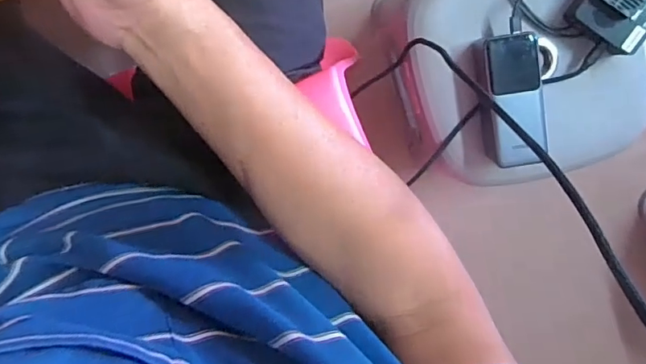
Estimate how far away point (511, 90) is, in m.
0.476
